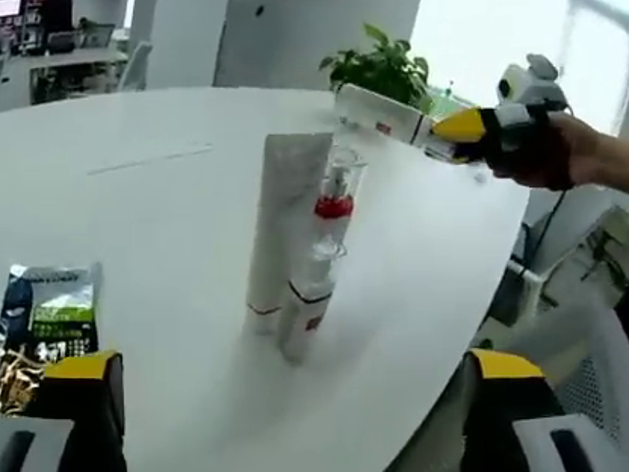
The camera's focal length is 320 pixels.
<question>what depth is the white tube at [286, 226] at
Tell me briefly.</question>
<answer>The camera is 23 centimeters from the white tube at [286, 226].</answer>
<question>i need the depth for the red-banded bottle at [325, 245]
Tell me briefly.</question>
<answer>Roughly 23 centimeters from the viewpoint.</answer>
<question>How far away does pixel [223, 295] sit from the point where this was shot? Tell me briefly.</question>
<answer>It's 32 centimeters away.</answer>
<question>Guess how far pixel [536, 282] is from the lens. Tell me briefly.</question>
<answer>I'd estimate 86 centimeters.</answer>
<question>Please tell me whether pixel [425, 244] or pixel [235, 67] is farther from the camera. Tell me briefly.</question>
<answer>Probably pixel [235, 67].</answer>
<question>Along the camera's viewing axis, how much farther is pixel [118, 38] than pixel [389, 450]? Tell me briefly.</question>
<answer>Something like 289 centimeters.</answer>
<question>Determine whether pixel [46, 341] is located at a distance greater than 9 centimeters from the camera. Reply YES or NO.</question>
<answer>YES</answer>
